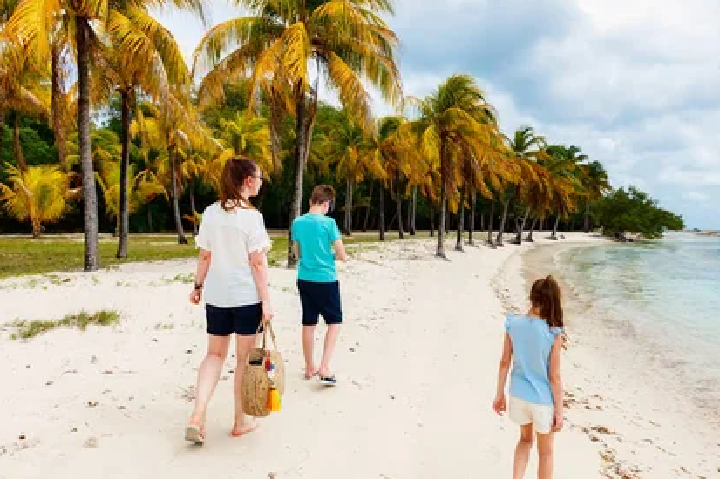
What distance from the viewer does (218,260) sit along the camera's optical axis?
135 inches

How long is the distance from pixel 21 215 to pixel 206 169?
854 centimetres

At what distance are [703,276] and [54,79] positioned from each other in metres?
27.1

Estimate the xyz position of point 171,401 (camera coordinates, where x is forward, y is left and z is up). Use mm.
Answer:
(4379, 1617, -1406)

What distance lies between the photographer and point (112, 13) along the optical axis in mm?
10505

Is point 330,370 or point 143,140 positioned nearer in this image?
point 330,370

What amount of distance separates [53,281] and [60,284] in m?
0.70

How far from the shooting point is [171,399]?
4.41m

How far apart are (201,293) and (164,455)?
112 centimetres

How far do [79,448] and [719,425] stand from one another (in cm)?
667

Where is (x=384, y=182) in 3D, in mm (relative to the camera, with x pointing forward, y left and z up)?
(35512, -1990, 4395)

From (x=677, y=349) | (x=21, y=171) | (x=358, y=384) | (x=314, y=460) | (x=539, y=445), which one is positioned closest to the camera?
(x=539, y=445)

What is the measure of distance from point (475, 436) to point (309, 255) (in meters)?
2.25

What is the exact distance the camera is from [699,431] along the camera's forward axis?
5.33 m

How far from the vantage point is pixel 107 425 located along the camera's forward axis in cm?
386

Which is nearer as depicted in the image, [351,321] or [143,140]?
[351,321]

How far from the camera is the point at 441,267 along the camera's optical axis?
18.5m

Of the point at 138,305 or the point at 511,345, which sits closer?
the point at 511,345

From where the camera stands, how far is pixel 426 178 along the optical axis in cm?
3049

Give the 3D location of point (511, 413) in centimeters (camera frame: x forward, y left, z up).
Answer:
(299, -98, -111)

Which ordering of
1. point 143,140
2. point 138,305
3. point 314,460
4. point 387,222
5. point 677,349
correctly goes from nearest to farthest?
point 314,460 → point 138,305 → point 677,349 → point 143,140 → point 387,222

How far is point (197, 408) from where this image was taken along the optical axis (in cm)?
351

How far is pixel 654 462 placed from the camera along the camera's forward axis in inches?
171
